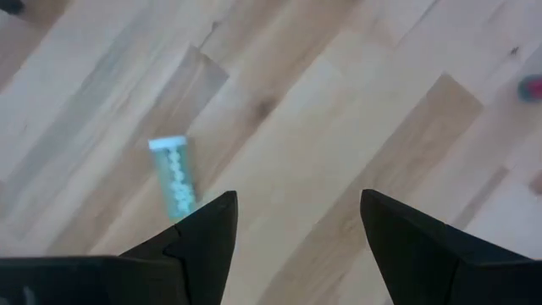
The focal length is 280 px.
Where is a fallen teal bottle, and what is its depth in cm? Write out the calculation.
Pixel: (176, 176)
Edge pixels: (159, 181), (191, 176)
Apparent size = sqrt((191 - 159)^2 + (181 - 176)^2) = 32 px
True size ≈ 2.3 cm
Distance from the camera = focal length * true size / apparent size = 280 * 2.3 / 32 = 20.1 cm
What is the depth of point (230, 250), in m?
0.09
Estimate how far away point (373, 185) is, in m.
0.23
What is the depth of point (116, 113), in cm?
22.0
